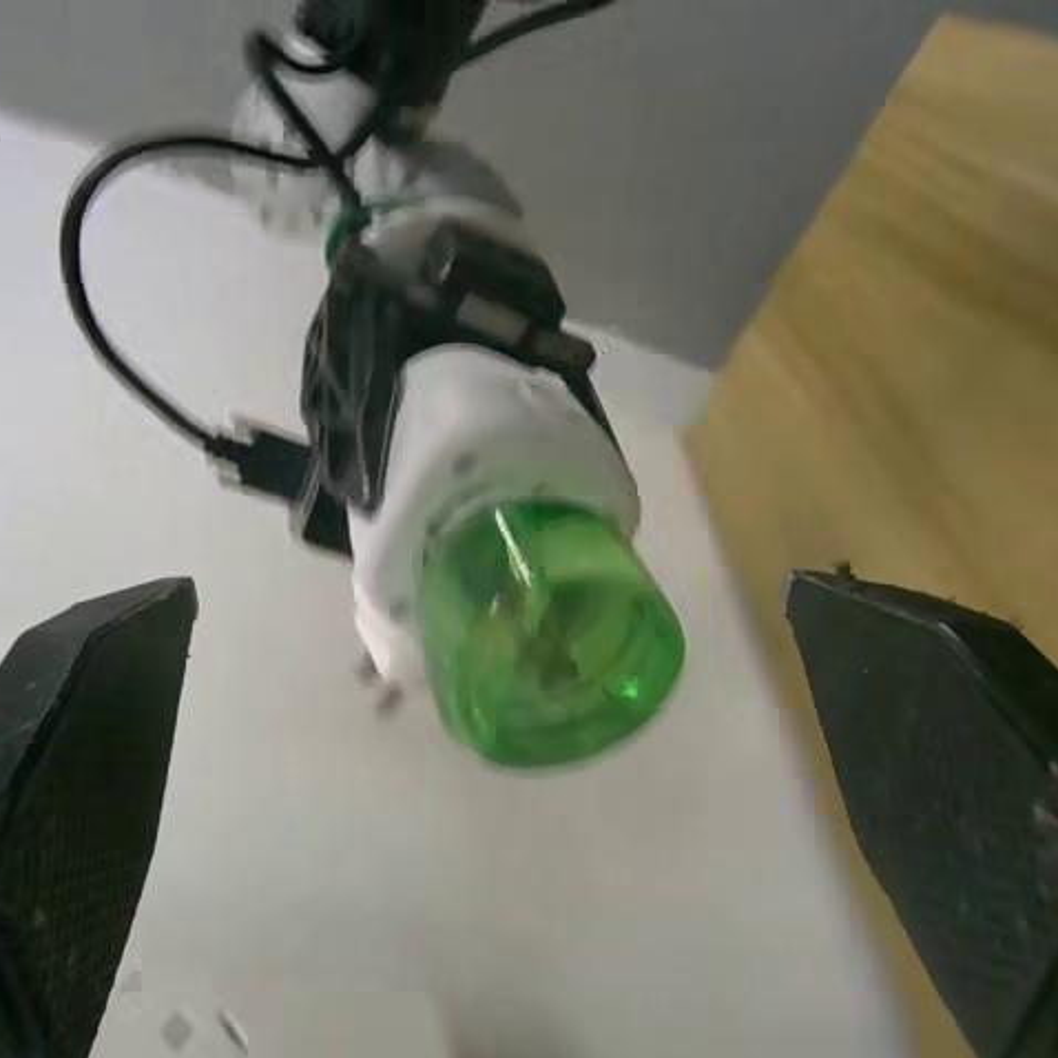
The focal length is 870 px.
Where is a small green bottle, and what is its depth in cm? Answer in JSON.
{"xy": [594, 647], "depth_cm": 14.4}
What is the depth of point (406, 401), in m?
0.18
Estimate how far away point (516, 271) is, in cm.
22.6
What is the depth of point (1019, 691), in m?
0.07
